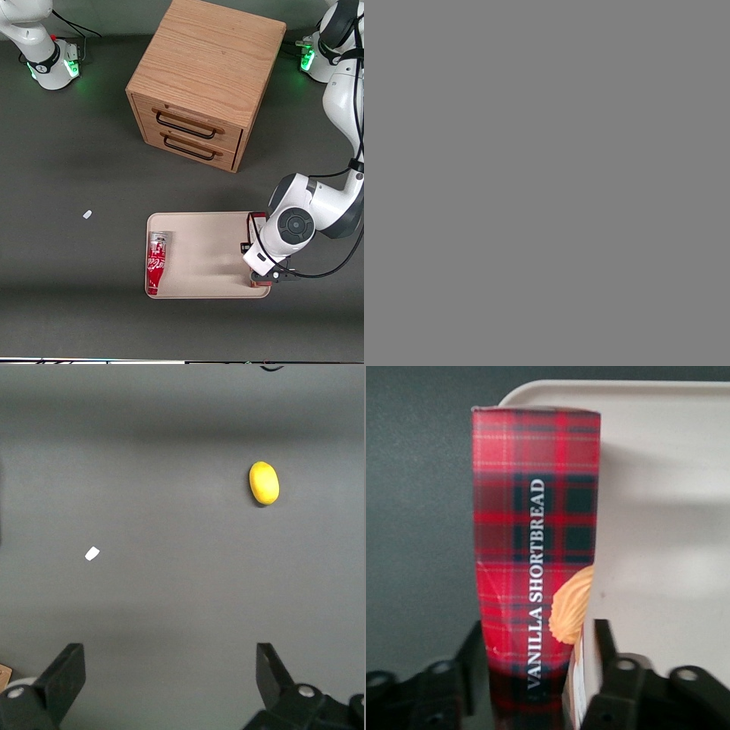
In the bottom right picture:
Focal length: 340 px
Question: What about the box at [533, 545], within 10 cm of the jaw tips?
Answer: yes

